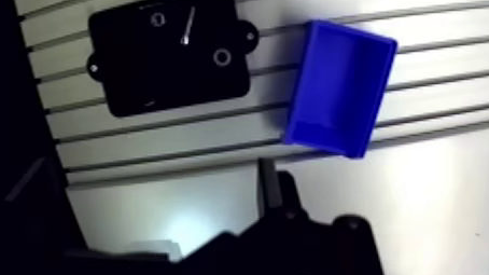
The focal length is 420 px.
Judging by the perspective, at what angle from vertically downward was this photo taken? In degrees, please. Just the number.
20

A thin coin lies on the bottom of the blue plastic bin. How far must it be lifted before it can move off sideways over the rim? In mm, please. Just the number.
73

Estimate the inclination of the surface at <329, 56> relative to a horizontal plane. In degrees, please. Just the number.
2

